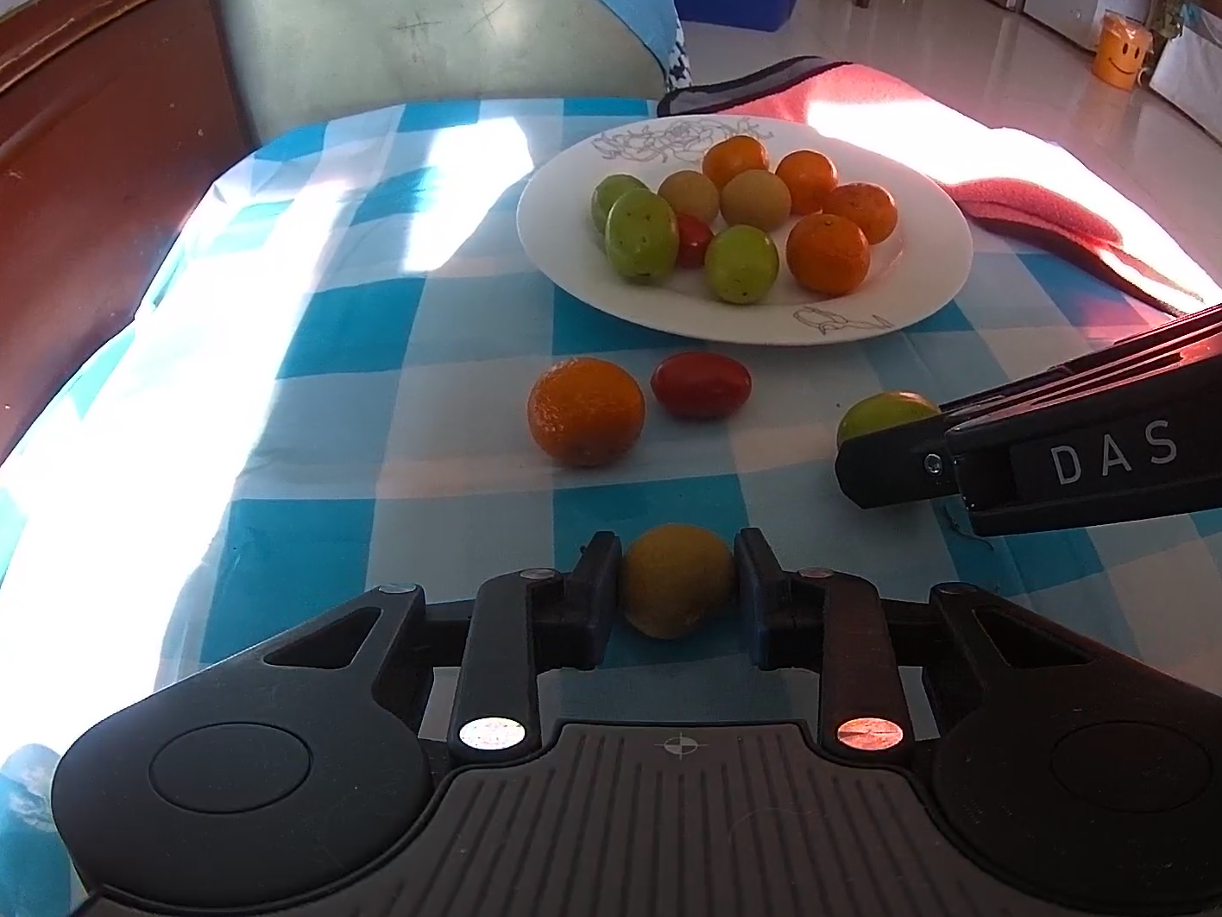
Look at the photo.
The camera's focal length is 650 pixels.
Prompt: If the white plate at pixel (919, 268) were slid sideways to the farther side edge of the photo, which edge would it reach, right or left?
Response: left

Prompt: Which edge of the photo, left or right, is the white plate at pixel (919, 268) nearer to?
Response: right

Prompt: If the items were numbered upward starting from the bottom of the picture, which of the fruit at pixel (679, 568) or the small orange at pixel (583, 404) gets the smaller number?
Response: the fruit

